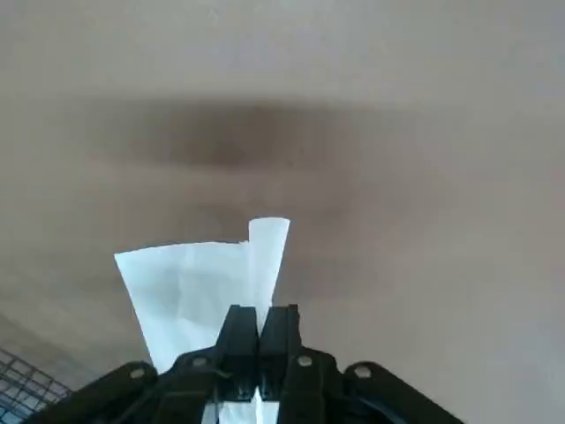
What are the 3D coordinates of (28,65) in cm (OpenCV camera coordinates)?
(-11.8, -6.9, 15.5)

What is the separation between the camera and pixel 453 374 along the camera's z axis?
10.15 inches

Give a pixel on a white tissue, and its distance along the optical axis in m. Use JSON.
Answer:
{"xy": [190, 281], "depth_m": 0.195}

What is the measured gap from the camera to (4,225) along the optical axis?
187 mm

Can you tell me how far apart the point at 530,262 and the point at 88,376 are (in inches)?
12.10

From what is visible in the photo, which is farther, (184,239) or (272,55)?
(184,239)

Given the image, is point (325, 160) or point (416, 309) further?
point (416, 309)

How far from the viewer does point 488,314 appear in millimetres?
234

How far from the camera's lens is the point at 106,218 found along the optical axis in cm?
18.9

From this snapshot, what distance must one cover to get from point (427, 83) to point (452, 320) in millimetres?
159

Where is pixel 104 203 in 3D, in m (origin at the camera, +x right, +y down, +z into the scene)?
(-0.098, -0.007, 0.185)

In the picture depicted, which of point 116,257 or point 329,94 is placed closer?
point 329,94

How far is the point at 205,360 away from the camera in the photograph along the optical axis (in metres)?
0.104

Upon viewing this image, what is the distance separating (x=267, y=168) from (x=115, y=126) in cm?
7.9

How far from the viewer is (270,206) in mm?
191

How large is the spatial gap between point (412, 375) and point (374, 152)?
0.584 feet

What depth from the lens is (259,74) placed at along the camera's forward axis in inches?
6.41

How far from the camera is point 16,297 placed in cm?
20.7
